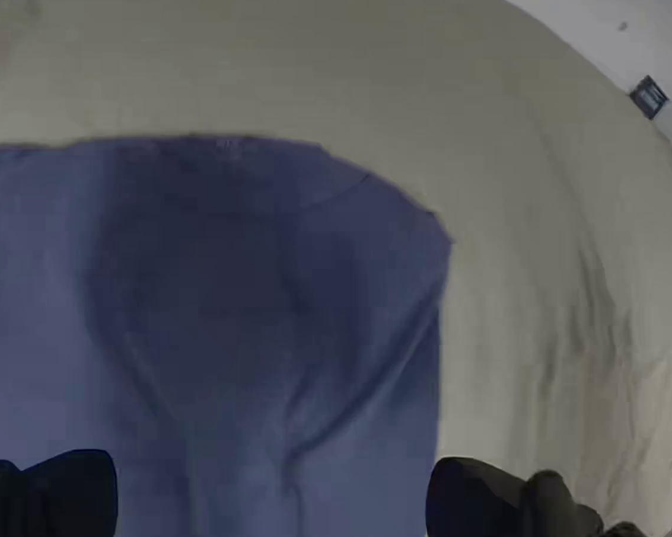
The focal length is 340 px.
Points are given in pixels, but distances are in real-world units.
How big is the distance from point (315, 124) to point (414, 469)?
24.7 cm

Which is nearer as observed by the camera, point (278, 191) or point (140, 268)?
point (140, 268)

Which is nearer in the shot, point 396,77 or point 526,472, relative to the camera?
point 526,472

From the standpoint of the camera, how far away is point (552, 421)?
22.3cm

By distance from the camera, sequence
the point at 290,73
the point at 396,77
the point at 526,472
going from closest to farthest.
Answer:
the point at 526,472, the point at 290,73, the point at 396,77

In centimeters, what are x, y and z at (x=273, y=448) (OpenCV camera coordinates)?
(-3.1, 9.7, 16.1)

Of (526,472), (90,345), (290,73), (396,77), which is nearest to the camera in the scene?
(90,345)

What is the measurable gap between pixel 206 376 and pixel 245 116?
0.599 feet

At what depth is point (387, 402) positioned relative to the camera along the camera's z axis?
188 millimetres

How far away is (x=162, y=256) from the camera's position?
0.573 ft

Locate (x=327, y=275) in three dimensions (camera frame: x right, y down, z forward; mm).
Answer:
(-5, 4, 202)

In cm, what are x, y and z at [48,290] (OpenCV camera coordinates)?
(-16.7, 0.8, 14.8)

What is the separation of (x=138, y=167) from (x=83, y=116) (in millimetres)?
80

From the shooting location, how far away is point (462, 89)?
0.325 meters

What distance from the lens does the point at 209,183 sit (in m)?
0.198

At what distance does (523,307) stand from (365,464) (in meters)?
0.171

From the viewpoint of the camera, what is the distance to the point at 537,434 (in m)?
0.215

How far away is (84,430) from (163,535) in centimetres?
7.6

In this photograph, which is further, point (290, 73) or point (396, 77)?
point (396, 77)

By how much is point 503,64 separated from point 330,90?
0.322 m

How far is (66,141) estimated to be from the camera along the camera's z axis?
18.0 cm

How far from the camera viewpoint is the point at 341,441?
172 millimetres

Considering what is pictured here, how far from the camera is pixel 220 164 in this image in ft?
0.676
